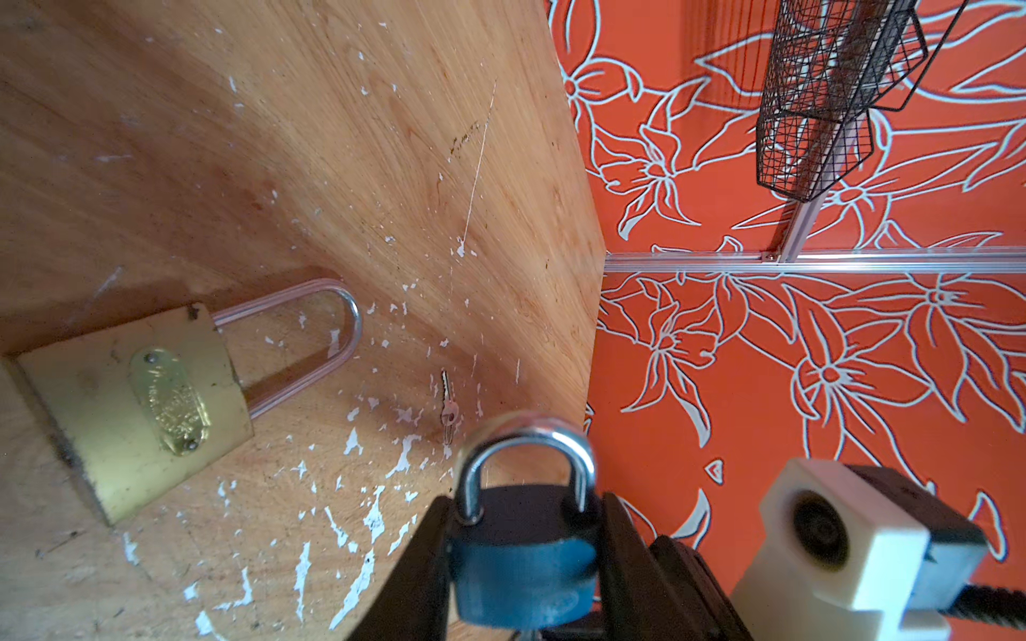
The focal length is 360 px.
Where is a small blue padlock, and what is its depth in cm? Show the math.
Location: (524, 560)
Edge pixels: (456, 516), (599, 526)
Apparent span = sqrt((599 - 456)^2 + (526 - 516)^2) = 143 px
Physical span ≈ 3.2 cm
Distance = focal length * physical span / apparent span = 360 * 3.2 / 143 = 8.1 cm
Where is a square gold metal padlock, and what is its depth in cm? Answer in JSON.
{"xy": [111, 410], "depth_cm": 11.0}
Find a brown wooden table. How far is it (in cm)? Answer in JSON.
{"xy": [310, 139], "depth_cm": 18.4}
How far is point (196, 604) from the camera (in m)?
0.145
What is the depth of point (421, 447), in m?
0.271
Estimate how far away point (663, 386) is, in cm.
80.0
